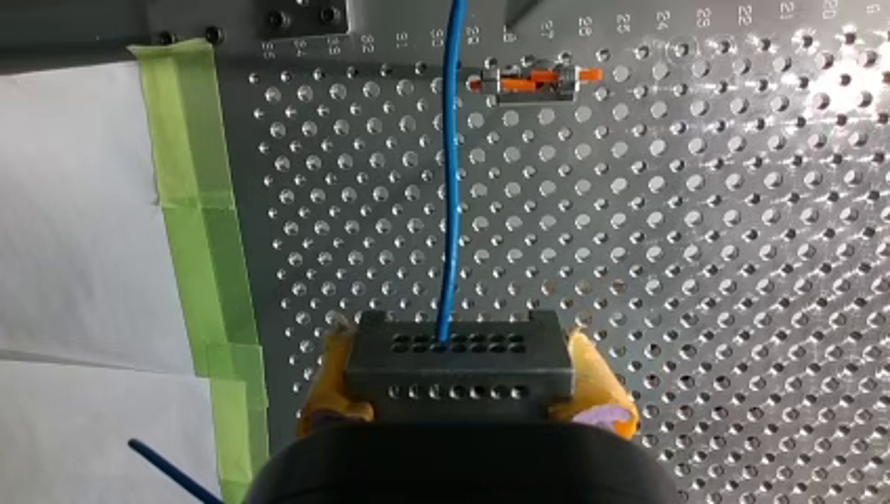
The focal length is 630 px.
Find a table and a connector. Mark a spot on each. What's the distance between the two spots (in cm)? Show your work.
Table: at (735, 261), depth: about 35.9 cm
Connector: at (458, 353), depth: about 11.7 cm
Gap in the image plane: about 16.2 cm
Depth gap = 35.9 - 11.7 = 24.2 cm
Straight-line distance = sqrt(gap in the image plane^2 + depth gap^2) = sqrt(16.2^2 + 24.2^2) = 29.1 cm
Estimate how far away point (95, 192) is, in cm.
41.3
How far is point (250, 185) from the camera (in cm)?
39.3
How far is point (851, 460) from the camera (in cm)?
38.1
